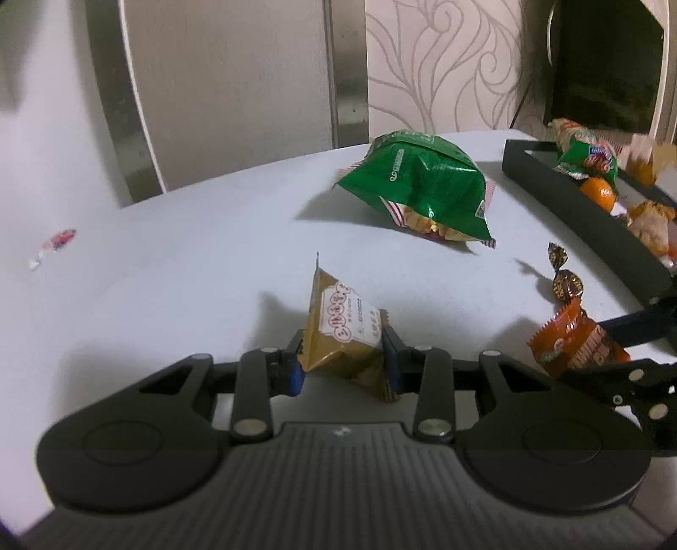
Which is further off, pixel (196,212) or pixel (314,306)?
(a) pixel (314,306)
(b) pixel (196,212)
b

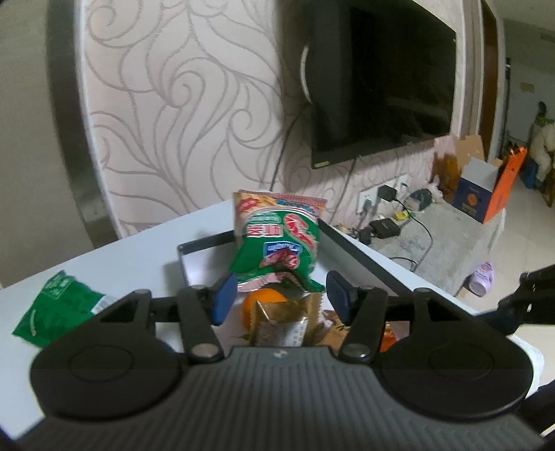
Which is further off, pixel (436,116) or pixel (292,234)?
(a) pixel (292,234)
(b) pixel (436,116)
b

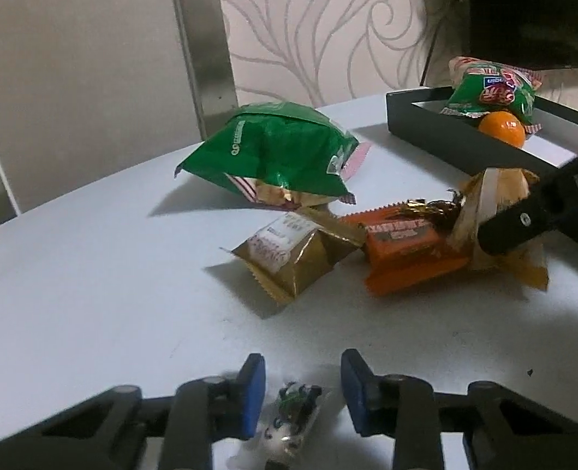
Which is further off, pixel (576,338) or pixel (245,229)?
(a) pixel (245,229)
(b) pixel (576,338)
a

